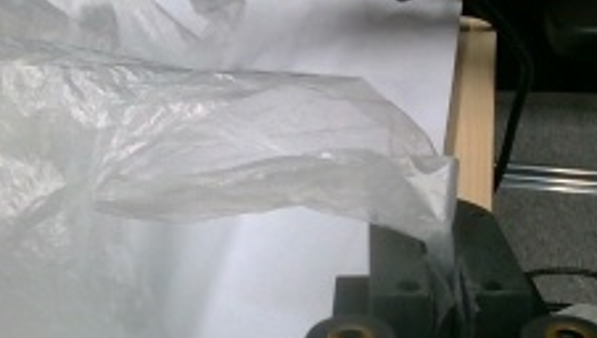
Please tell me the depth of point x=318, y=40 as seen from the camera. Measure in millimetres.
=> about 405 millimetres
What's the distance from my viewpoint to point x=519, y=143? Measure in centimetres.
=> about 139.8 centimetres
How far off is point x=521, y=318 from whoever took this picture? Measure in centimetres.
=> about 7.4 centimetres
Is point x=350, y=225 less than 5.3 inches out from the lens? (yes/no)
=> no
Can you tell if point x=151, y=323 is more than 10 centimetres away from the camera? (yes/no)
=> yes
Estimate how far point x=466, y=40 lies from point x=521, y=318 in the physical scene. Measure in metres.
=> about 0.374 metres
